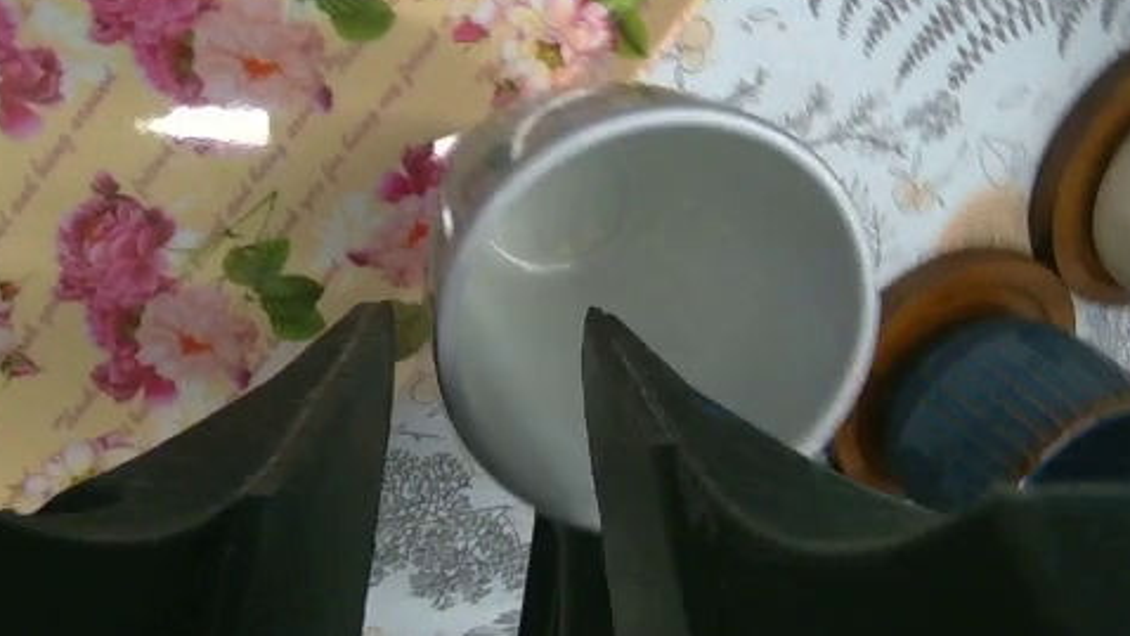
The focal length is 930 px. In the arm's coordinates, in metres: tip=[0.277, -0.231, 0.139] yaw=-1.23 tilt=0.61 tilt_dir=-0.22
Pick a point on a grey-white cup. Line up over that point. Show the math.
Grey-white cup: at (651, 204)
Spot straight below the gripper: (475, 317)
Gap right in the image ≈ 0.041 m
Gap up in the image ≈ 0.009 m
Image right, in the arm's axes = (cos(yaw), sin(yaw)) = (cos(-1.23), sin(-1.23)) = (0.334, -0.942)
Image up, in the arm's axes = (-sin(yaw), cos(yaw)) = (0.942, 0.334)
Move = gap right · image right + gap up · image up = 0.041 · (0.334, -0.942) + 0.009 · (0.942, 0.334) = (0.022, -0.036) m
New position = tip + move = (0.277, -0.231) + (0.022, -0.036) = (0.299, -0.267) m
Distance to move = √(0.022² + (-0.036)²) = 0.042 m
Lined up already (within 0.02 m)? 0.042 ≥ 0.02, so no
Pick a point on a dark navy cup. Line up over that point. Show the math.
Dark navy cup: at (1010, 400)
Spot straight below the gripper: (475, 317)
Gap right in the image ≈ 0.203 m
Gap up in the image ≈ -0.092 m
Image right, in the arm's axes = (cos(yaw), sin(yaw)) = (cos(-1.23), sin(-1.23)) = (0.334, -0.942)
Image up, in the arm's axes = (-sin(yaw), cos(yaw)) = (0.942, 0.334)
Move = gap right · image right + gap up · image up = 0.203 · (0.334, -0.942) + (-0.092) · (0.942, 0.334) = (-0.019, -0.222) m
New position = tip + move = (0.277, -0.231) + (-0.019, -0.222) = (0.258, -0.453) m
Distance to move = √((-0.019)² + (-0.222)²) = 0.223 m
Lined up already (within 0.02 m)? 0.223 ≥ 0.02, so no
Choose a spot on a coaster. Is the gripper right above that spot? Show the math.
Coaster: at (963, 287)
Spot straight below the gripper: (475, 317)
Gap right in the image ≈ 0.218 m
Gap up in the image ≈ -0.072 m, after correcting for the viewing angle (in raw pixels, the point is above the landing spot)
Image right, in the arm's axes = (cos(yaw), sin(yaw)) = (cos(-1.23), sin(-1.23)) = (0.334, -0.942)
Image up, in the arm's axes = (-sin(yaw), cos(yaw)) = (0.942, 0.334)
Move = gap right · image right + gap up · image up = 0.218 · (0.334, -0.942) + (-0.072) · (0.942, 0.334) = (0.005, -0.229) m
New position = tip + move = (0.277, -0.231) + (0.005, -0.229) = (0.282, -0.460) m
Distance to move = √(0.005² + (-0.229)²) = 0.229 m
Lined up (within 0.02 m)? 0.229 ≥ 0.02, so no
